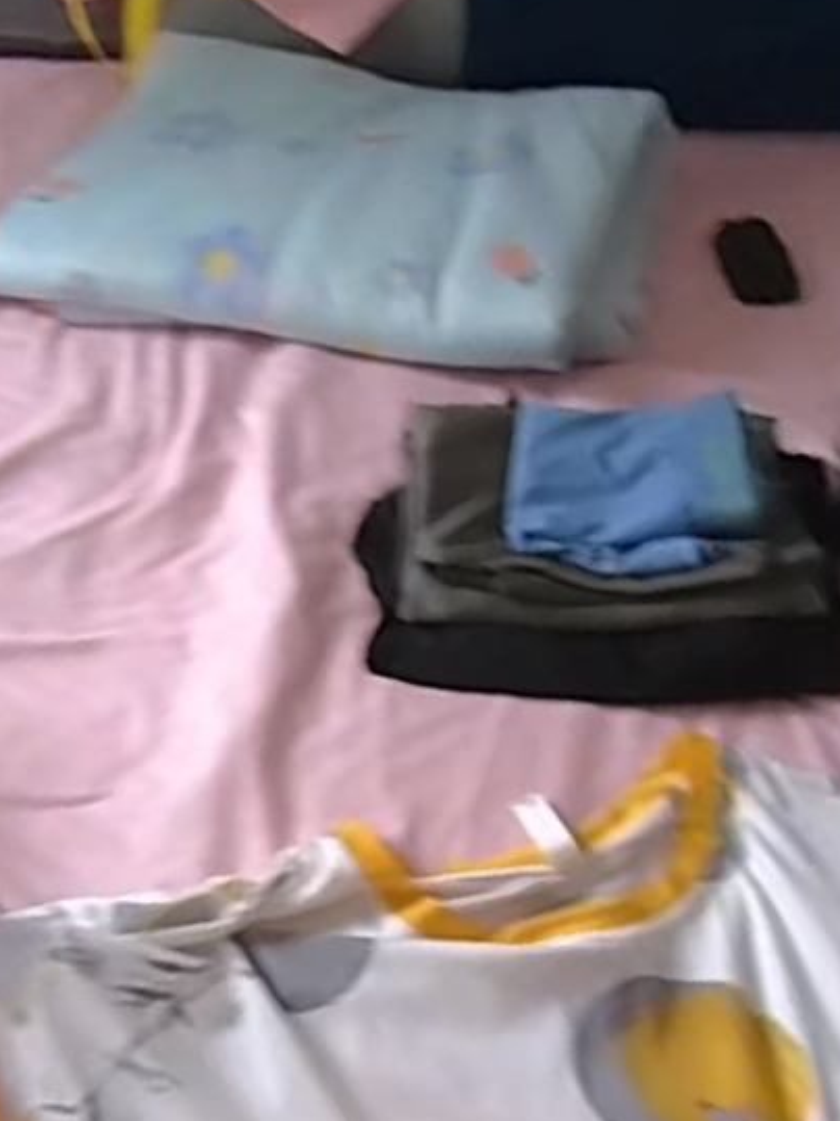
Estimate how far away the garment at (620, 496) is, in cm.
72.9
